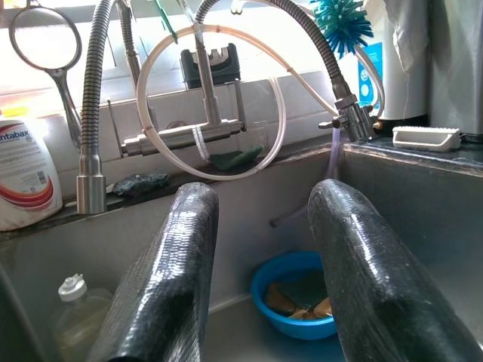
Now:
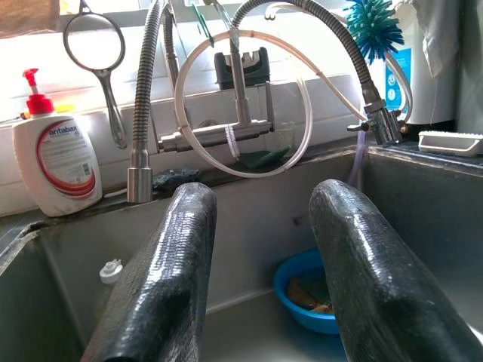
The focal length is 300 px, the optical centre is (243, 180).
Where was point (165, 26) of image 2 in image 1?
[123, 21]
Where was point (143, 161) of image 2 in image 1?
[94, 167]
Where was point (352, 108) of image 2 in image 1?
[325, 105]
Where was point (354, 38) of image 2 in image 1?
[322, 31]
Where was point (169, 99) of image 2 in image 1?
[132, 100]
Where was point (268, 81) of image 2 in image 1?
[237, 79]
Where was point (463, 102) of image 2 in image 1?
[434, 96]
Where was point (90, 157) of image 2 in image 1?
[47, 164]
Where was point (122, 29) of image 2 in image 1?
[77, 24]
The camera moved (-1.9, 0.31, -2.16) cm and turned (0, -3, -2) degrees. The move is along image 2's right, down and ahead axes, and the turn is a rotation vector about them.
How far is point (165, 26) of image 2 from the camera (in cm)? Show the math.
In image 1: (123, 21)
Lens distortion: small
Corrected for the turn = (123, 21) rotated by (0, 3, 2) degrees = (146, 20)
Shift in x = 146 - 165 = -19 px
Pixels from centre = 146 - 243 = -97 px
Depth = (focal length · move right - pixels from centre · move ahead) / shift = (300 · (-1.9) - (-97) · (-2.16)) / (-19) = (-570 - 209.52) / (-19) = -779.52 / (-19) = 41.0 cm
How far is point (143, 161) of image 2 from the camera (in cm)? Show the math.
In image 1: (94, 167)
Lens distortion: small
Corrected for the turn = (94, 167) rotated by (0, 3, 2) degrees = (114, 163)
Shift in x = 114 - 143 = -29 px
Pixels from centre = 114 - 243 = -129 px
Depth = (focal length · move right - pixels from centre · move ahead) / shift = (300 · (-1.9) - (-129) · (-2.16)) / (-29) = (-570 - 278.64) / (-29) = -848.64 / (-29) = 29.3 cm
